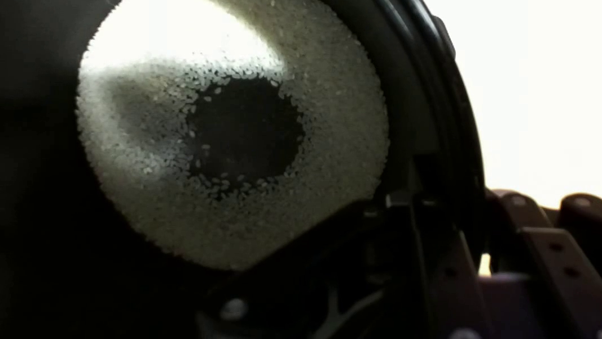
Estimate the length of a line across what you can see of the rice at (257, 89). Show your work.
Actual size: about 15.1 cm
Edges: (99, 181), (353, 35)
Size in the image = sqrt((353 - 99)^2 + (181 - 35)^2) = 293 px
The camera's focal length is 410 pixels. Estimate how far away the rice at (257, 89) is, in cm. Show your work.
Distance = focal length * actual size / size in the image = 410 * 15.1 / 293 = 21.1 cm
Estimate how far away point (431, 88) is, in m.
0.127
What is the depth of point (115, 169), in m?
0.214
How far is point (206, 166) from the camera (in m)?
0.217
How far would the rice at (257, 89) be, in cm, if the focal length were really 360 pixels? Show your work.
Distance = focal length * actual size / size in the image = 360 * 15.1 / 293 = 18.6 cm
